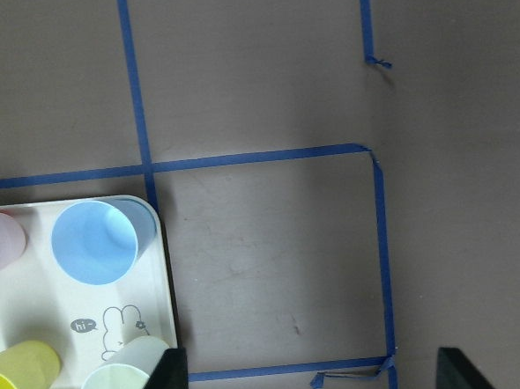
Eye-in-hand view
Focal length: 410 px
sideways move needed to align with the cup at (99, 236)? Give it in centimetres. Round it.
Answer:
Left: 21 centimetres.
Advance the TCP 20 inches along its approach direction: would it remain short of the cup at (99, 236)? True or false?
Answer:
False.
